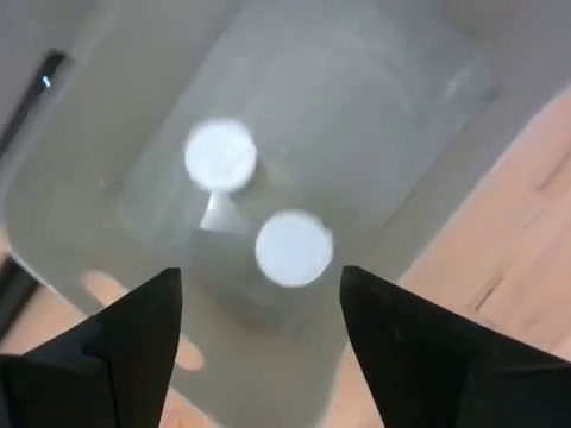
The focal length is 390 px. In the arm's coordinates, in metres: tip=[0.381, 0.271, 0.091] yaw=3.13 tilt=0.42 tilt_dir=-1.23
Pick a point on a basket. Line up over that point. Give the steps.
Basket: pixel (74, 168)
Spot straight below the gripper: (270, 275)
Error right in the picture ≈ -0.082 m
Error up in the picture ≈ 0.042 m
Picture right, in the arm's axes = (cos(yaw), sin(yaw)) = (cos(3.13), sin(3.13)) = (-1.000, 0.012)
Picture up, in the arm's axes = (-sin(yaw), cos(yaw)) = (-0.012, -1.000)
Move = error right × picture right + error up × picture up = -0.082 × (-1.000, 0.012) + 0.042 × (-0.012, -1.000) = (0.081, -0.043) m
Goal = tip + move = (0.381, 0.271) + (0.081, -0.043) = (0.462, 0.228) m
Length of the move = √(0.081² + (-0.043)²) = 0.092 m
Lined up before moving (within 0.02 m)? 0.092 ≥ 0.02, so no
